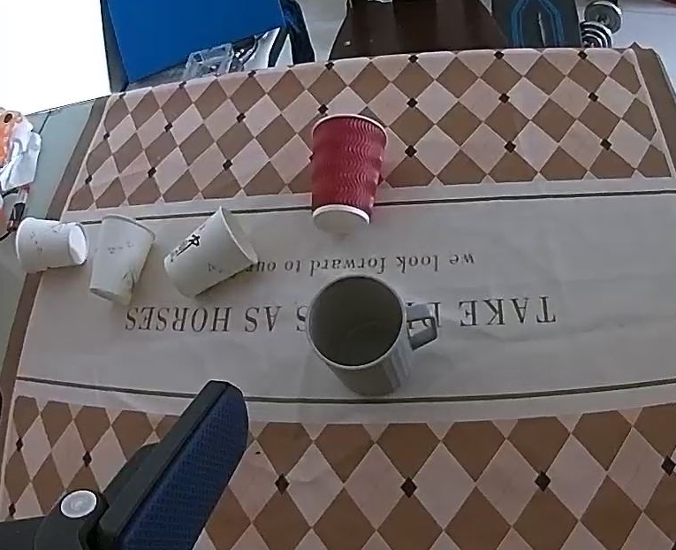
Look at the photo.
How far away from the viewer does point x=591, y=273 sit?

528 mm

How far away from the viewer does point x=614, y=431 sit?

450 mm

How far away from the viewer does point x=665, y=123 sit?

594 mm

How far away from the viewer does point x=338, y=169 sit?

577 mm

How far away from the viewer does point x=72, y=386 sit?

609 mm

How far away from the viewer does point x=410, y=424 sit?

504 mm

